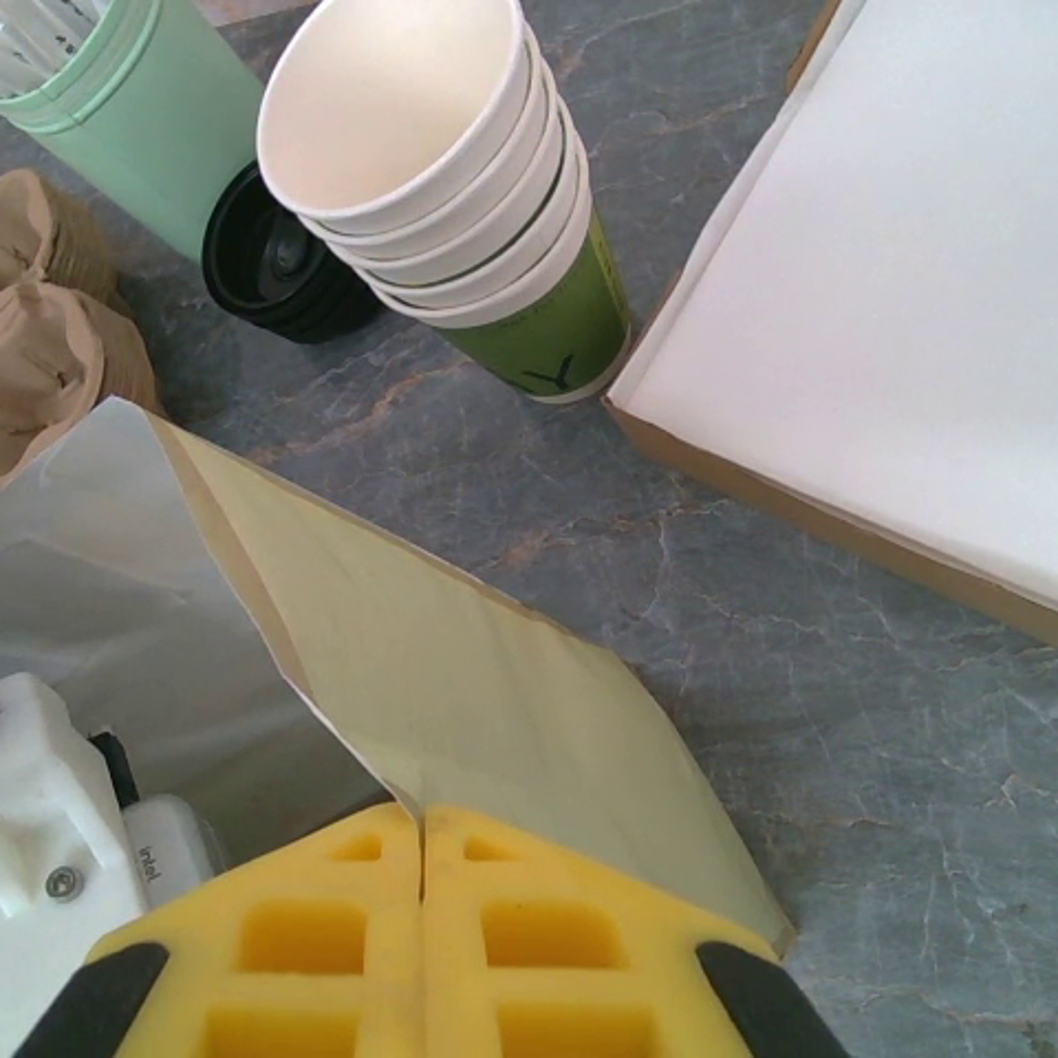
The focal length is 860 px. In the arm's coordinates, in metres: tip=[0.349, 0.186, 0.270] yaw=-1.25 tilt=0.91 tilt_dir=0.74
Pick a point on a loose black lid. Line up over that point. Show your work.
Loose black lid: pixel (276, 265)
Spot straight below the gripper: (767, 838)
Offset right in the image: about -0.196 m
Offset up in the image: about 0.279 m
Image right, in the arm's axes = (cos(yaw), sin(yaw)) = (cos(-1.25), sin(-1.25)) = (0.315, -0.949)
Image up, in the arm's axes = (-sin(yaw), cos(yaw)) = (0.949, 0.315)
Move = offset right * image right + offset up * image up = -0.196 * (0.315, -0.949) + 0.279 * (0.949, 0.315) = (0.203, 0.274) m
Target = tip + move = (0.349, 0.186) + (0.203, 0.274) = (0.552, 0.460) m
Length of the move = sqrt(0.203^2 + 0.274^2) = 0.341 m
Already lined up (within 0.02 m)? 0.341 >= 0.02, so no
